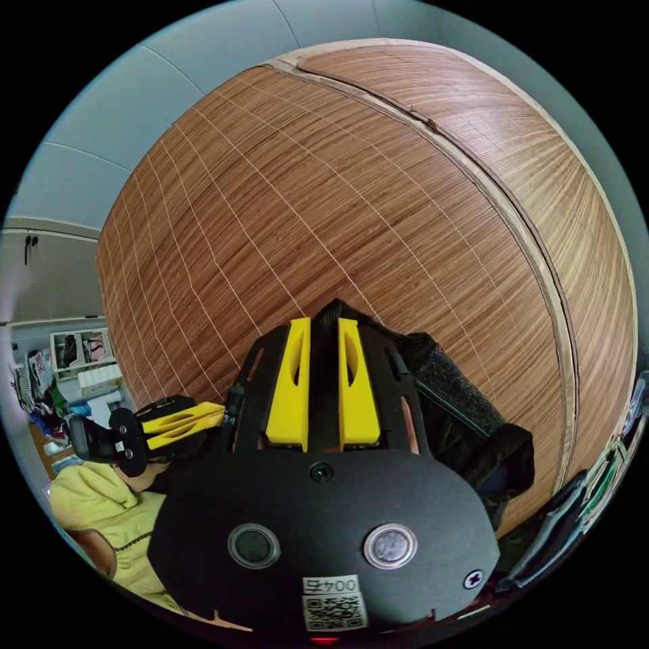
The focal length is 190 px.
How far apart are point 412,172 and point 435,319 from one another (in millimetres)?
169

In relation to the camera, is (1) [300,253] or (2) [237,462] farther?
(1) [300,253]

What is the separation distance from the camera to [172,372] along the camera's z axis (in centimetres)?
24.7

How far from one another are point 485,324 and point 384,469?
197 mm

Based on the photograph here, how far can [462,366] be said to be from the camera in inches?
6.53

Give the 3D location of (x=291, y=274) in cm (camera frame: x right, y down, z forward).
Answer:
(-3.6, -5.8, 19.5)

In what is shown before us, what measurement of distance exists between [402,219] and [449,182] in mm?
84

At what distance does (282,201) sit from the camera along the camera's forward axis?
0.189 meters

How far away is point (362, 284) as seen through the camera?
0.182m

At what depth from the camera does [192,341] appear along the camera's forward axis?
231 millimetres

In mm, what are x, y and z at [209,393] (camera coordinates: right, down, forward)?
(-165, 92, 232)

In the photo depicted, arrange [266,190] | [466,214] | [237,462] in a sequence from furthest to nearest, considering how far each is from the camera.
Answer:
[266,190], [466,214], [237,462]

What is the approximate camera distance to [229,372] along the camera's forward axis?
0.221m

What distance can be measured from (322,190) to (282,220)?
56 millimetres

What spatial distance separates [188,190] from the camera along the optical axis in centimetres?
21.3

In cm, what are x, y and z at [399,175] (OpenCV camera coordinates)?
(8.4, -17.2, 16.0)

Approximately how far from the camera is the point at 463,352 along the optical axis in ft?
0.542

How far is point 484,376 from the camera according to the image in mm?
160

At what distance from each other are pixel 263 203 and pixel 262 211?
11 mm

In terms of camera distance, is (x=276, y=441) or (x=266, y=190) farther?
(x=266, y=190)

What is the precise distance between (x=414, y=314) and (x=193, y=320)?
0.279 meters

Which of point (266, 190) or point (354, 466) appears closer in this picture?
point (354, 466)

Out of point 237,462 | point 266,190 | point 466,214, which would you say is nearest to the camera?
point 237,462
